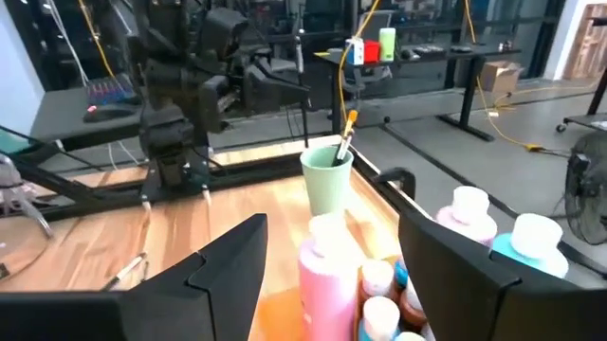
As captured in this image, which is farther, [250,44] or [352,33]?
[352,33]

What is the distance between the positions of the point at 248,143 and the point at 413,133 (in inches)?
65.16

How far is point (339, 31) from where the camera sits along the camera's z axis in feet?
11.712

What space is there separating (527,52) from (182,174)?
18.480ft

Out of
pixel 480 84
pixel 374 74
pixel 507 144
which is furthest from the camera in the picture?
pixel 480 84

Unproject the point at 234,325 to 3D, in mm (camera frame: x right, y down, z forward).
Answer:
(-18, 37, 72)

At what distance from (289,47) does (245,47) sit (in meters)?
3.446

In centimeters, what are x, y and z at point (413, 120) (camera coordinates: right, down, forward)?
(115.2, -55.2, 338.8)

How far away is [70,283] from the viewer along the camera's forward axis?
410 mm

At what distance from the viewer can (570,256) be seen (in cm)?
151.6

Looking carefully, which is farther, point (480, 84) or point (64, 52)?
point (480, 84)

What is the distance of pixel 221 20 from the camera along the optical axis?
338 millimetres

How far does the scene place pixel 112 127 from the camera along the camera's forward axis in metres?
0.811

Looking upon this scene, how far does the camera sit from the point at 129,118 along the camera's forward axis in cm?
84.5

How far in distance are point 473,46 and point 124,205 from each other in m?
2.953

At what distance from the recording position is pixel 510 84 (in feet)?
13.537

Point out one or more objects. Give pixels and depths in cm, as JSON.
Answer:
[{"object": "mint-green cup", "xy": [327, 180], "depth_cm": 45.9}]

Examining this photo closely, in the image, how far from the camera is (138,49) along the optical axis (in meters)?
0.381
